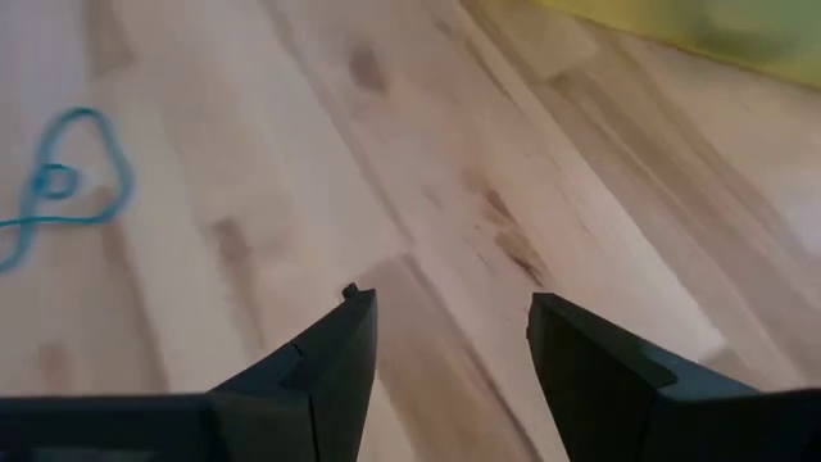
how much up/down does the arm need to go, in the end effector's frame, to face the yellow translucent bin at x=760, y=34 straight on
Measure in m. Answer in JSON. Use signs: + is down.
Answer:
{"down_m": -0.073}
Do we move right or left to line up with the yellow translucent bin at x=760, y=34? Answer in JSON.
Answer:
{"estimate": "right"}
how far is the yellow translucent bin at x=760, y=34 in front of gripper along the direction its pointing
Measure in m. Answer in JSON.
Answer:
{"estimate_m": 0.106}
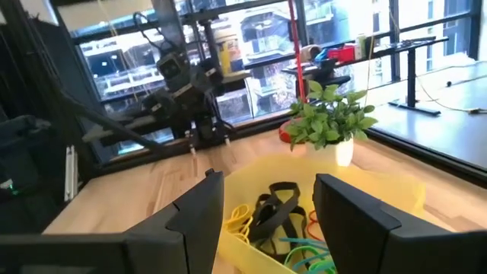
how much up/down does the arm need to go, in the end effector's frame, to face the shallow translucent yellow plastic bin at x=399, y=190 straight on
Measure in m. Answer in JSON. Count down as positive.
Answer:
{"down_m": 0.121}
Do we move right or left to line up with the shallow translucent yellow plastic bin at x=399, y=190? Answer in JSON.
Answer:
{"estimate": "right"}
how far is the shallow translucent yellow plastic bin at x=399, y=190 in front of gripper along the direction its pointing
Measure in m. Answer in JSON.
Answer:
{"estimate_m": 0.179}
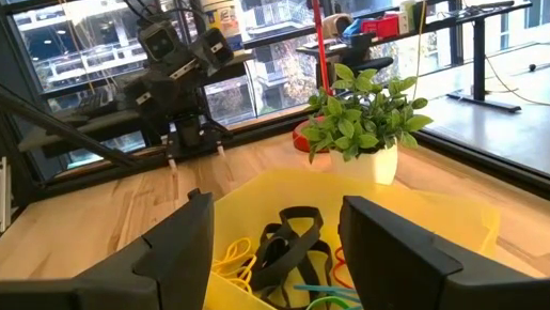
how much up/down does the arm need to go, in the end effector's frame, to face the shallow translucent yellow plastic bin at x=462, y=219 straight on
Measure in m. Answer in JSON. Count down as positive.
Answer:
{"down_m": 0.122}
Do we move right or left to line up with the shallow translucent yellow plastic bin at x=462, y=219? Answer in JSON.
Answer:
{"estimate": "right"}
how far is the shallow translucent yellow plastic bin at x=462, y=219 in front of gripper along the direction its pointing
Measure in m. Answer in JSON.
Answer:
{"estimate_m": 0.180}
